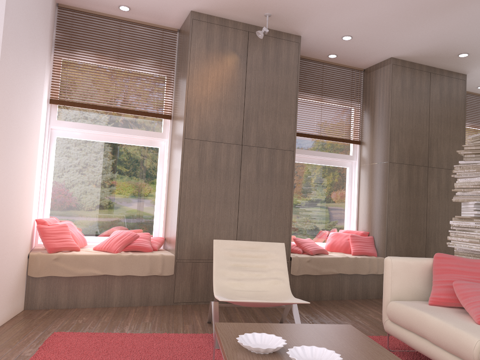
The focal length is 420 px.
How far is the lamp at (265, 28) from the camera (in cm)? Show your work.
Opposite edges: (271, 14), (259, 38)
Physical size ~ 29.2 cm
Size in pixels = sqrt((271 - 259)**2 + (38 - 14)**2) = 27 px
Depth = focal length * physical size / size in pixels = 420 * 29.2 / 27 = 454.2 cm
